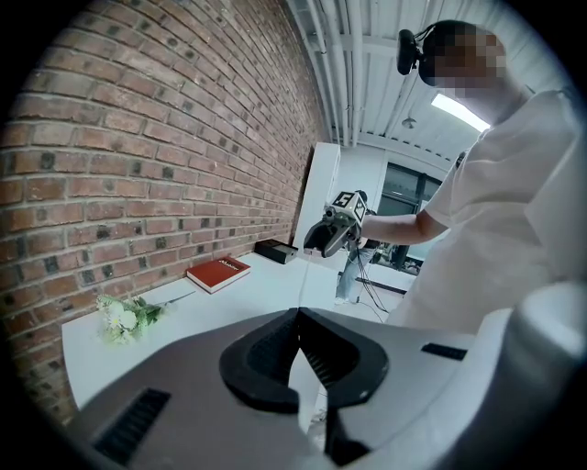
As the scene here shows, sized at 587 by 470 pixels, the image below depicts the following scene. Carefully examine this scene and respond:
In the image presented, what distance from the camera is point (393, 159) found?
229.9 cm

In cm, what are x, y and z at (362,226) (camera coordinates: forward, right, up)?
(38.8, 20.1, 3.5)

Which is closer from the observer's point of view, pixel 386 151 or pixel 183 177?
pixel 183 177

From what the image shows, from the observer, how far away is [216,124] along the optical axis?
1.366 ft

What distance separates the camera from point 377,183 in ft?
7.642

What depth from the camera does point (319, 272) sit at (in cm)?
90.9

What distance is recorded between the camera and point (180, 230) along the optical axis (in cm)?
43.5

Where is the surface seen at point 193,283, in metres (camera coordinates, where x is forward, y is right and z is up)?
(0.474, -0.417, -0.185)

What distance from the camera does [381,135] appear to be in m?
2.090

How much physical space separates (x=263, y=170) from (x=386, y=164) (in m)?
2.624

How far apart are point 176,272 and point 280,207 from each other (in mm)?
920

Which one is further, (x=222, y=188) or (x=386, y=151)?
(x=386, y=151)

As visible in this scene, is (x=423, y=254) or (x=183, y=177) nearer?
(x=183, y=177)

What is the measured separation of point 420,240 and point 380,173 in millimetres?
2617

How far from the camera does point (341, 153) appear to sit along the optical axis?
2.427 m

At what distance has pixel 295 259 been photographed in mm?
1043

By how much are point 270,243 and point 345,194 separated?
0.742 meters

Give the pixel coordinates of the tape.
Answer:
(305, 274)
